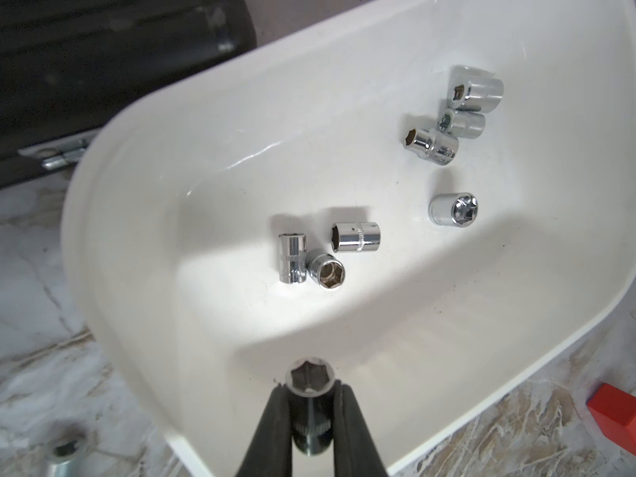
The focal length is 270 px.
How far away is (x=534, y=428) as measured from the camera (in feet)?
0.793

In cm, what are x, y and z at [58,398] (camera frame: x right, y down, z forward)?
(-13.7, 7.9, 13.5)

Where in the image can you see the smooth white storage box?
[224, 123]

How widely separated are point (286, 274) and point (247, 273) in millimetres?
23

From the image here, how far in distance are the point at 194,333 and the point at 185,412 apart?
1.73 inches

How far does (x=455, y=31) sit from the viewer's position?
0.488 feet

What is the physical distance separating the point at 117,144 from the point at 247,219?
0.075m

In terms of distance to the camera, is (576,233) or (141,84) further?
(576,233)

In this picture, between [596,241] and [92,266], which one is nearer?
[92,266]

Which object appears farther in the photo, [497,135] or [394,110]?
[497,135]

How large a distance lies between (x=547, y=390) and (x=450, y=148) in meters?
0.232

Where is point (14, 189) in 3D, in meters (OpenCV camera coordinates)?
(-0.140, -0.021, 0.121)

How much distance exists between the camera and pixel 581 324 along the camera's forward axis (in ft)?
0.452

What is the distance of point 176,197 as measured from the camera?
0.435ft

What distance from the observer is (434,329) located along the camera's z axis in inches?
6.71

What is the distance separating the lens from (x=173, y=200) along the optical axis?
0.132m

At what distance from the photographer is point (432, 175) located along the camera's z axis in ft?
0.573

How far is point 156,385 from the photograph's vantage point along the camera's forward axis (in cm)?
8.9
